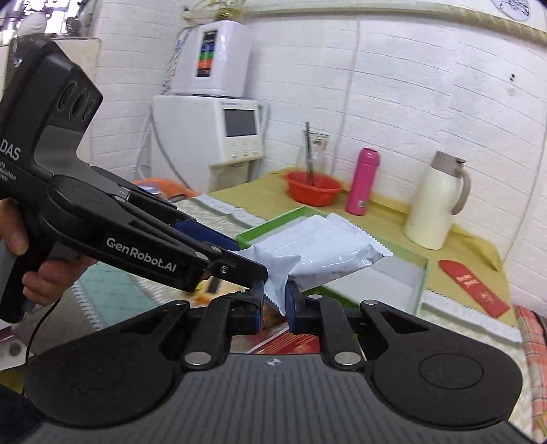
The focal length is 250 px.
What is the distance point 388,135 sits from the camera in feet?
2.29

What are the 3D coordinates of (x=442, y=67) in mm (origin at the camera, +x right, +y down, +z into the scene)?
(501, -458, 528)

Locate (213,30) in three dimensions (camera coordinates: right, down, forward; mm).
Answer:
(-208, -651, 670)

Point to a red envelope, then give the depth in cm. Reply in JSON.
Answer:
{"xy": [474, 289], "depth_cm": 43.8}

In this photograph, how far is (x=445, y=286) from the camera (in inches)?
17.59

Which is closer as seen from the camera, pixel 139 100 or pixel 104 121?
pixel 104 121

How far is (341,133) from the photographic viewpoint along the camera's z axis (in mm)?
782

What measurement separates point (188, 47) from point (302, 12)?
44.2cm

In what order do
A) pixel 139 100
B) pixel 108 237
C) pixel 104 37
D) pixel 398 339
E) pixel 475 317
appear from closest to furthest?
pixel 398 339 < pixel 108 237 < pixel 475 317 < pixel 104 37 < pixel 139 100

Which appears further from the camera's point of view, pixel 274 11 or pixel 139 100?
pixel 139 100

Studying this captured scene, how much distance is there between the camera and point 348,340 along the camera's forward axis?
2.43 inches

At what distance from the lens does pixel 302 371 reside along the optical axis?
0.170ft

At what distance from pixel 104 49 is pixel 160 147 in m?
0.51

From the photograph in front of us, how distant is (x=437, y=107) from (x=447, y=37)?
250mm

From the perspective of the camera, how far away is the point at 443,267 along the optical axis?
517 mm

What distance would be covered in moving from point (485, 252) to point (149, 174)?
1361 mm

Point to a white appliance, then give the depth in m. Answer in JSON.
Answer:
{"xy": [219, 133], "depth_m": 0.757}

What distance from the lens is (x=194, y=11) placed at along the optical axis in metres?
0.82

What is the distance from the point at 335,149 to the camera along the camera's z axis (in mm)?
812
